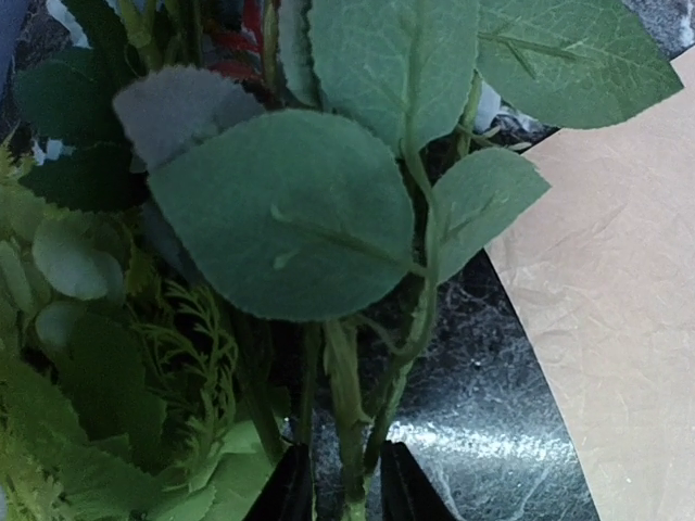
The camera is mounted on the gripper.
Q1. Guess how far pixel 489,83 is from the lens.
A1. 0.066m

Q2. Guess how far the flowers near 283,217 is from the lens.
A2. 0.050m

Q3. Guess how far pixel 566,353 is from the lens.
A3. 0.101m

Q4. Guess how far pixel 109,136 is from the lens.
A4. 0.071m

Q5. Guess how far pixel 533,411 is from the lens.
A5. 0.106m

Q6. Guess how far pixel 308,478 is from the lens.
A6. 0.074m

